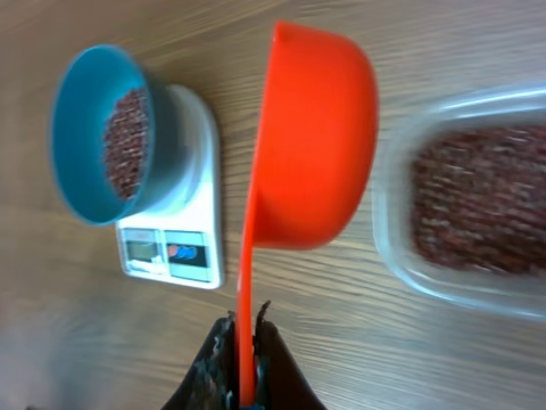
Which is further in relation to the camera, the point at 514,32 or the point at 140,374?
the point at 140,374

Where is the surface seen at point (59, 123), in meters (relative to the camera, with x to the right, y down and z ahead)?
(-0.228, -0.087, 0.380)

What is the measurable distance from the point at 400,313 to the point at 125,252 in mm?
327

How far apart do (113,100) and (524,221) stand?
39.4 cm

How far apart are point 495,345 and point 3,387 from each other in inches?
34.18

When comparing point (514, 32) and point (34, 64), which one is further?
point (34, 64)

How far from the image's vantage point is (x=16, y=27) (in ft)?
2.046

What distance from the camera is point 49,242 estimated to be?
587 mm

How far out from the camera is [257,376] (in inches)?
2.70

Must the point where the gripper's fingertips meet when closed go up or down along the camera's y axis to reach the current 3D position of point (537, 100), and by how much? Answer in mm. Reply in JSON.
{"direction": "up", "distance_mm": 94}

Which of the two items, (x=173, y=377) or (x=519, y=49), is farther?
(x=173, y=377)

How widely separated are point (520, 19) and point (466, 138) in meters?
0.090

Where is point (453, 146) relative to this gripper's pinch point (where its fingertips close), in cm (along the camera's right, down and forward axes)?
(12.2, -7.3, 15.0)

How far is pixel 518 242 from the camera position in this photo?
0.757 feet

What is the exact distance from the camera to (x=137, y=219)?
0.431 metres

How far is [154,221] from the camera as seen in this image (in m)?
0.415

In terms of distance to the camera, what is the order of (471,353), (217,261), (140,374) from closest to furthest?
(471,353)
(217,261)
(140,374)

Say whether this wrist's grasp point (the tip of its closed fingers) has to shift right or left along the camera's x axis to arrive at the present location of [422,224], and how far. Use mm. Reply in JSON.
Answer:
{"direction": "right", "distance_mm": 105}

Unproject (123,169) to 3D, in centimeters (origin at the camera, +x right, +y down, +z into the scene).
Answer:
(-15.9, -3.8, 38.3)

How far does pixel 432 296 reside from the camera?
0.286 metres

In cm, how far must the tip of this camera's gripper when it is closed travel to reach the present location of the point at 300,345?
27.3

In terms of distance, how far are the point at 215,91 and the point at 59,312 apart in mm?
452

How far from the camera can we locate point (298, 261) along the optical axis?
0.346 m

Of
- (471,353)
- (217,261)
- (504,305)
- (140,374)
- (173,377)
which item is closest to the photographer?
(504,305)

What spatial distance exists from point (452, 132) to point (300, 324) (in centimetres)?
20.9

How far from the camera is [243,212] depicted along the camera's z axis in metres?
0.378

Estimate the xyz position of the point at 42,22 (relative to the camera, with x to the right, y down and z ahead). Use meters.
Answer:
(-0.376, -0.298, 0.576)
